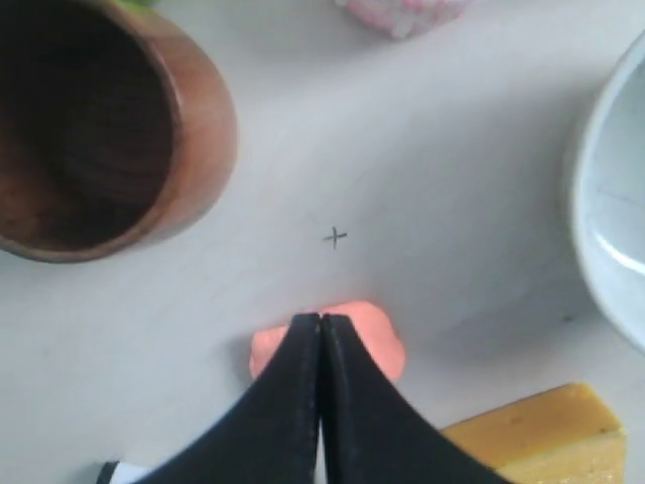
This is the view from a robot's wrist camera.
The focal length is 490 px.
Tell me how far into the scene point column 47, row 223 sits, measured from the camera. Tell me briefly.
Point column 47, row 223 sits about 14.7 cm away.
Quick sanity check: point column 457, row 432 more than 12 cm out from the camera? Reply YES or NO.
YES
Estimate the camera's range to point column 507, row 57. Tell me briefly.
The depth is 18.7 cm.
From point column 395, row 289, how far is point column 457, row 432? Tell me briefly.
That's roughly 6.5 cm.
